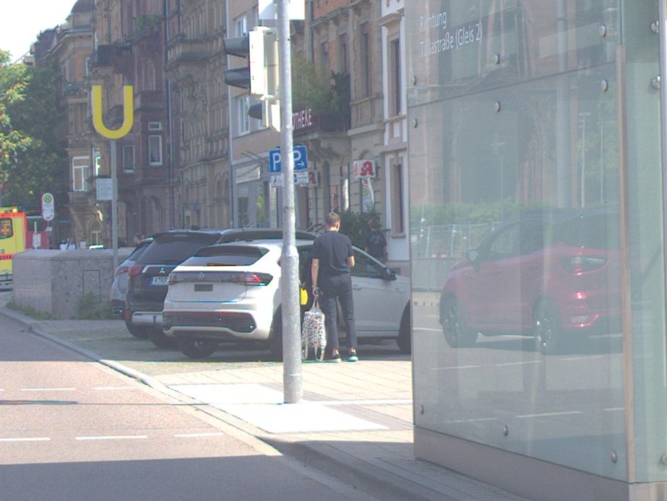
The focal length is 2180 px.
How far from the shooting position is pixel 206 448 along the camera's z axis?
1514 centimetres

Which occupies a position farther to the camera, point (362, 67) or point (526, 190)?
point (362, 67)

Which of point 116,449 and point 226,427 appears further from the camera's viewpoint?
point 226,427

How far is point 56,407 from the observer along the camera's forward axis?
19.1 m

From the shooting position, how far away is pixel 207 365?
2564 centimetres

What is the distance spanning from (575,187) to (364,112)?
55837 mm

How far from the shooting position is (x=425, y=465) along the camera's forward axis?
12913mm

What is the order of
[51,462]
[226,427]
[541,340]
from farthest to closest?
1. [226,427]
2. [51,462]
3. [541,340]

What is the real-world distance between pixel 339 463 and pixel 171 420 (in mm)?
4569

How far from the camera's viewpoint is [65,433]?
16276 mm

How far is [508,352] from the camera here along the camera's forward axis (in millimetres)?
11470

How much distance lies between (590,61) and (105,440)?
21.2ft

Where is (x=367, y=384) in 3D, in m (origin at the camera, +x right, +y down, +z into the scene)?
(0.34, 1.35, 22.12)

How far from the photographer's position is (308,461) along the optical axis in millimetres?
14232

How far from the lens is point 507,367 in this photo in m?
11.6

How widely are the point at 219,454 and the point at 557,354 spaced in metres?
4.46

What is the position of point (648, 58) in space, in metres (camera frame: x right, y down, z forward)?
(1.39, -0.84, 9.64)

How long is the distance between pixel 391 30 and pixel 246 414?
4612 cm

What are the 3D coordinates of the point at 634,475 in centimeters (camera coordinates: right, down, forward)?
(137, 101, 990)

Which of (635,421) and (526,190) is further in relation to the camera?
(526,190)

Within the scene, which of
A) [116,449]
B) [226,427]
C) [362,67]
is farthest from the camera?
[362,67]

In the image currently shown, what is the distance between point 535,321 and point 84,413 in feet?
26.1

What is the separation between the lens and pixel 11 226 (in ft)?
237
